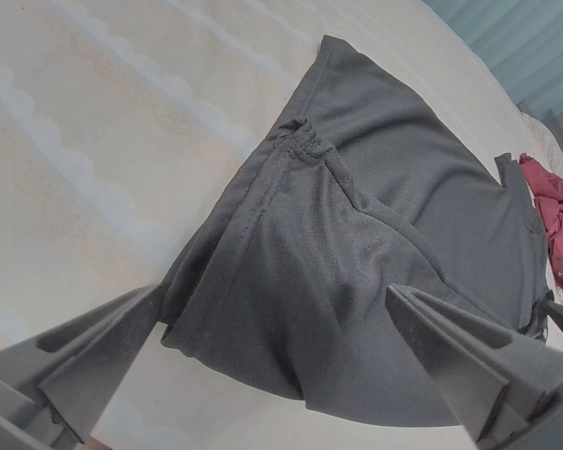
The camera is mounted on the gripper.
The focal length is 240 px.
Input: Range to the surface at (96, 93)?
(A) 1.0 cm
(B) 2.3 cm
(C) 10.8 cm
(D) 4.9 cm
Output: C
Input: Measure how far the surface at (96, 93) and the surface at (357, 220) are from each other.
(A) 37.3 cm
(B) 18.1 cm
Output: B
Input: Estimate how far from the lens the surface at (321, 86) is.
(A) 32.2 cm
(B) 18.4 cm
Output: B
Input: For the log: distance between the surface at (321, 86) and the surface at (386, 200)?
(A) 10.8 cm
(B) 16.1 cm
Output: A
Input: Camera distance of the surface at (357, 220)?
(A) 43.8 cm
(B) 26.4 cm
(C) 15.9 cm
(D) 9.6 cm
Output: C
